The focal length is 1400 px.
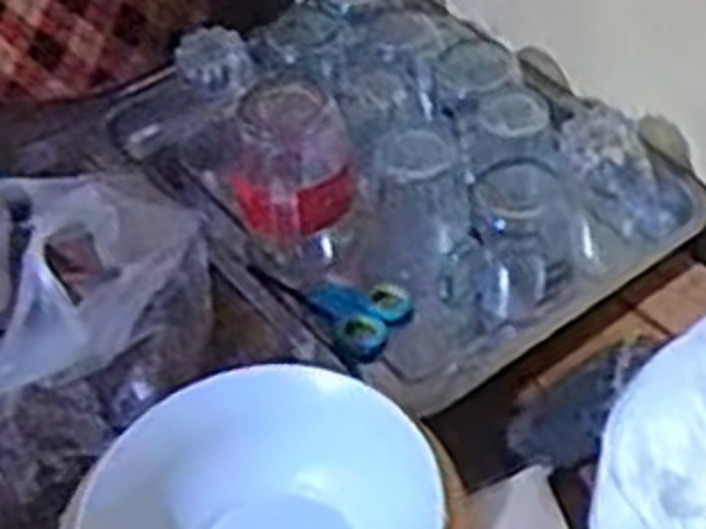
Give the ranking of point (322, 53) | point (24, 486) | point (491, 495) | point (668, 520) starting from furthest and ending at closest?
point (322, 53), point (24, 486), point (491, 495), point (668, 520)

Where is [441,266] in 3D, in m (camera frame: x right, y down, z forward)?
(0.059, 0.001, 0.933)

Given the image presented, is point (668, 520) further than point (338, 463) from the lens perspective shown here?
No

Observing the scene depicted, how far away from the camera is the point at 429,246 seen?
954 mm

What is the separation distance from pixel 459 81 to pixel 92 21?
0.348 meters

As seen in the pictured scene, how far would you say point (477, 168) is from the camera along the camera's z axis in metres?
0.924

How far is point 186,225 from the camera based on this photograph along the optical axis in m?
0.898

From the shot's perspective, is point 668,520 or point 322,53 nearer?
point 668,520

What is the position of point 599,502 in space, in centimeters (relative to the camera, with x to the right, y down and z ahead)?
(13.4, 12.9, 76.9)

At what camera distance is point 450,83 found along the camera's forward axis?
3.308ft

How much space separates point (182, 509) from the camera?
838 millimetres

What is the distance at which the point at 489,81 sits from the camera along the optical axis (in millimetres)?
996

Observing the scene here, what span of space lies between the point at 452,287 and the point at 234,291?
5.95 inches

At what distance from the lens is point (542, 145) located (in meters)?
0.918

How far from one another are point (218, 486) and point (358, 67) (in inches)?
14.09

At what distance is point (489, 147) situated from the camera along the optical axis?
92.3cm

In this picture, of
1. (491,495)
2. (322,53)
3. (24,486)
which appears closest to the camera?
(491,495)

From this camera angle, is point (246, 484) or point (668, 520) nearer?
point (668, 520)

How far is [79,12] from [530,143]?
0.440 m

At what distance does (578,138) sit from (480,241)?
3.73 inches

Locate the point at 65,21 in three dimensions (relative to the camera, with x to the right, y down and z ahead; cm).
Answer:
(-24.0, -20.3, 116.5)

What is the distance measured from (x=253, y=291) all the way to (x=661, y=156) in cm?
29.3

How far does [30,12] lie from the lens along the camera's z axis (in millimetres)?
1163
